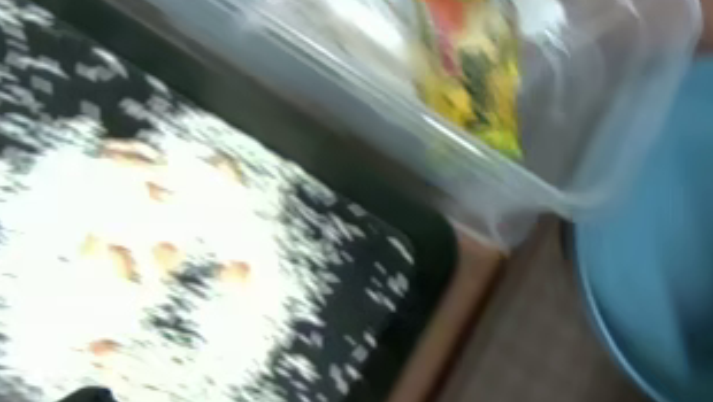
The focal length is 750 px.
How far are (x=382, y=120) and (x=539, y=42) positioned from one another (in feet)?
0.379

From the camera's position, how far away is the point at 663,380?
1.288 ft

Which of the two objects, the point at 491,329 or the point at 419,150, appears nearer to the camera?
the point at 419,150

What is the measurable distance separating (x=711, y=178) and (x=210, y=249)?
0.296 metres

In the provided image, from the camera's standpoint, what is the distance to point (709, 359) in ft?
1.362

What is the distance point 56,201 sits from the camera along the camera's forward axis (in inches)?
14.28

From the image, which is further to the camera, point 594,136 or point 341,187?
point 341,187

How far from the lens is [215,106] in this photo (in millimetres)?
383

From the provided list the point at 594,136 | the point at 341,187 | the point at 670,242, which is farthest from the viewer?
the point at 670,242

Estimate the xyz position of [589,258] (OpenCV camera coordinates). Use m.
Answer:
(0.132, 0.032, 0.411)

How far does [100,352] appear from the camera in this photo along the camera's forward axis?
0.357m

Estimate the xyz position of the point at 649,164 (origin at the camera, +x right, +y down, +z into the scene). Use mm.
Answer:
(174, -22, 428)

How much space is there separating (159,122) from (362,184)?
10.5cm

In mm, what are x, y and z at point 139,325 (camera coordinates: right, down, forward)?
(-100, 57, 362)

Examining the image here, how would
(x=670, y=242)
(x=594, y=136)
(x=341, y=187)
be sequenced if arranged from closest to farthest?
(x=594, y=136) → (x=341, y=187) → (x=670, y=242)

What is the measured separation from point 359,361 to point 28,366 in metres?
0.151

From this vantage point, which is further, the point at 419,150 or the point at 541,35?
the point at 541,35

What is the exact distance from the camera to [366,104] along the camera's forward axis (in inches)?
13.11

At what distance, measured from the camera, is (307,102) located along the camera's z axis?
1.231 ft

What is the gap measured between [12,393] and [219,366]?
3.48 inches

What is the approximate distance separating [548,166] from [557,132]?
22mm

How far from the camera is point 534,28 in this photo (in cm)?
39.4

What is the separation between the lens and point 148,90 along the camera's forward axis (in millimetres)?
379
